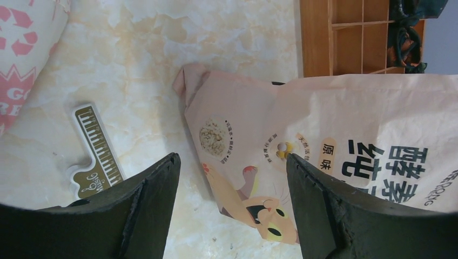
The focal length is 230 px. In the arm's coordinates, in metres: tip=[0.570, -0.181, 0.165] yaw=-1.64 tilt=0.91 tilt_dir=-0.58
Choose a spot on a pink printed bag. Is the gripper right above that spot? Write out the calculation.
Pink printed bag: at (34, 19)
Where the gripper would land: (167, 134)
Error right in the picture ≈ -0.106 m
Error up in the picture ≈ 0.095 m
Picture right, in the arm's axes = (cos(yaw), sin(yaw)) = (cos(-1.64), sin(-1.64)) = (-0.069, -0.998)
Picture up, in the arm's axes = (-sin(yaw), cos(yaw)) = (0.998, -0.069)
Move = error right × picture right + error up × picture up = -0.106 × (-0.069, -0.998) + 0.095 × (0.998, -0.069) = (0.102, 0.099) m
New position = tip + move = (0.570, -0.181) + (0.102, 0.099) = (0.672, -0.082) m
Length of the move = √(0.102² + 0.099²) = 0.142 m
Lined up (within 0.02 m)? 0.142 ≥ 0.02, so no
